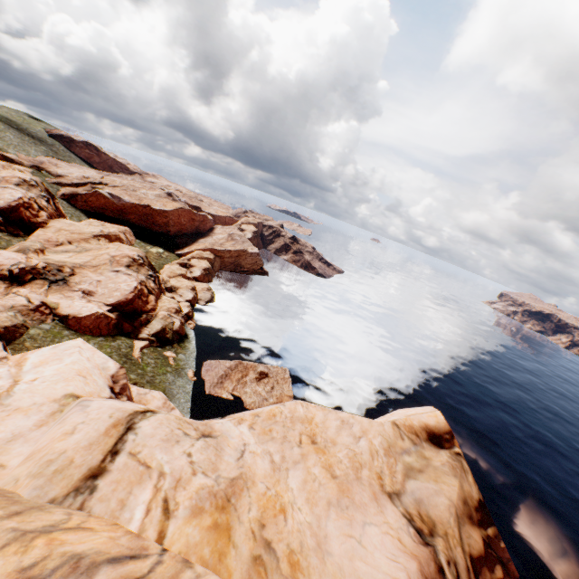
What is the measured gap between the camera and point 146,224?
254ft

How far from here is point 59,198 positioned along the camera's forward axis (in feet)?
209

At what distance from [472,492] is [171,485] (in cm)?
1287

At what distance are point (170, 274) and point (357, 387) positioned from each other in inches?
1657

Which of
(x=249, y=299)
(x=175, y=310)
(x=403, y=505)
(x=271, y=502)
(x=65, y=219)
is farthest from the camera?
(x=249, y=299)

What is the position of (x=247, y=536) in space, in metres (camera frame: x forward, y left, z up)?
(6.66, 0.97, -5.67)

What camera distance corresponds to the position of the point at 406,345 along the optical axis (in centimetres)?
7712

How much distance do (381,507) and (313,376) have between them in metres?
40.7

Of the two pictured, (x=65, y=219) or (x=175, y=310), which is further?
(x=65, y=219)

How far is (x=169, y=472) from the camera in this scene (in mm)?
7328

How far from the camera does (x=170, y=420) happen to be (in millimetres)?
9289

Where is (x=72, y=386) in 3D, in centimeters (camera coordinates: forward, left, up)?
(1068, 799, -359)

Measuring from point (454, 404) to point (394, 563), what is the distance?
59468mm

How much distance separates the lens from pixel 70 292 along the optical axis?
3741cm

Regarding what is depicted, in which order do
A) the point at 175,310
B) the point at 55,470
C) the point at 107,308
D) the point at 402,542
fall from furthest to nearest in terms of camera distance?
the point at 175,310 → the point at 107,308 → the point at 402,542 → the point at 55,470

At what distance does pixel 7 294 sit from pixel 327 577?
41953 millimetres

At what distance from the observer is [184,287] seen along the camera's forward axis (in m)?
57.1

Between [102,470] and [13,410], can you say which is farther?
[13,410]

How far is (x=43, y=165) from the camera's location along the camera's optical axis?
72625 mm

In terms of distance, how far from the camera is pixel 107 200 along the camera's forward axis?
67250 mm

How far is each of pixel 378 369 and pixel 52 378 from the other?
5735 centimetres

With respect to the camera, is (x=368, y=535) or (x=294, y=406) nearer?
(x=368, y=535)

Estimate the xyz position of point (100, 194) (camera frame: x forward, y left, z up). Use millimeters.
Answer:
(65812, 42881, 21492)
